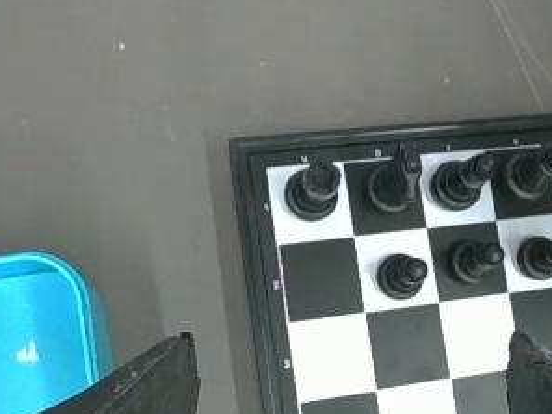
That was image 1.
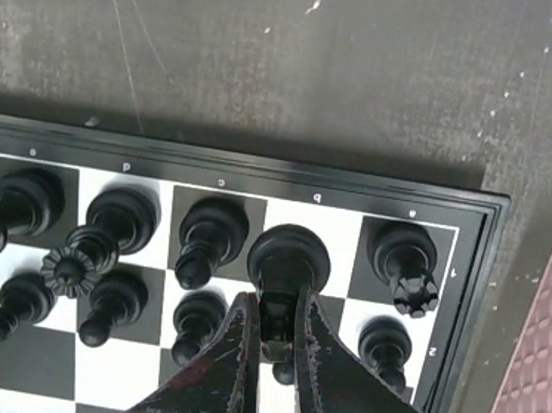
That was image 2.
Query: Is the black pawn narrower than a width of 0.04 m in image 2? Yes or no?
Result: Yes.
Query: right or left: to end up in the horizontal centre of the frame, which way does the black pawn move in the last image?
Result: Right.
